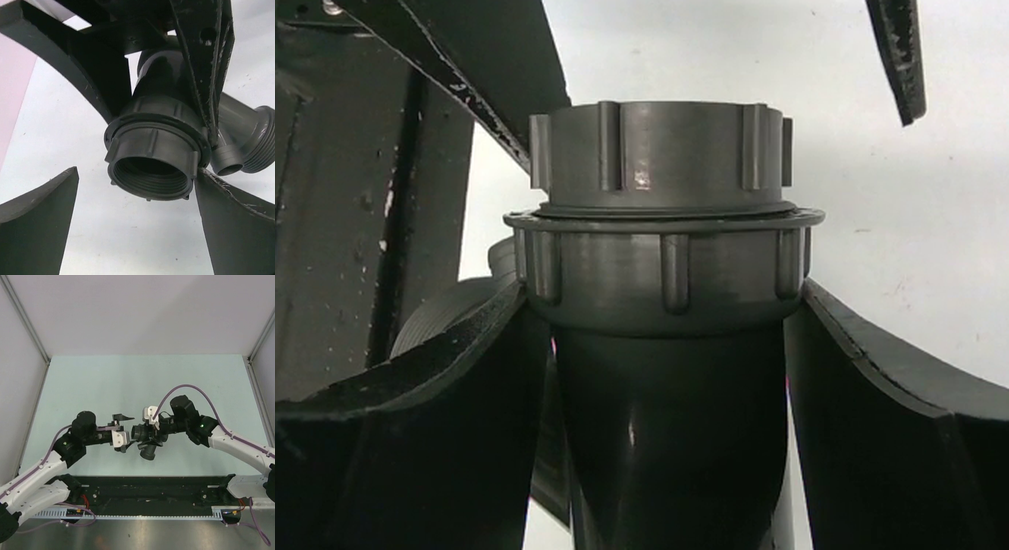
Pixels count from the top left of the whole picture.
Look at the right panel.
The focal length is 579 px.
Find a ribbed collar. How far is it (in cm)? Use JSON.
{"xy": [666, 261], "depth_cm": 10.8}
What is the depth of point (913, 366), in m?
0.087
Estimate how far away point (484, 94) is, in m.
0.133
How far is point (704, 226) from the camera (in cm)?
10.8
